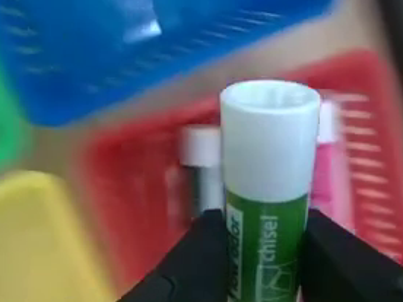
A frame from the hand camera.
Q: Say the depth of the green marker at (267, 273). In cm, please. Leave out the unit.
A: 9.1
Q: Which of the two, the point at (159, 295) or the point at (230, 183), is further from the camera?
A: point at (230, 183)
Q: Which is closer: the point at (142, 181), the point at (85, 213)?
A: point at (85, 213)
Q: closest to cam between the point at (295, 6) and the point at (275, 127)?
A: point at (275, 127)
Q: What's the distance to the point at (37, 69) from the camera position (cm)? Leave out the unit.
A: 16.5
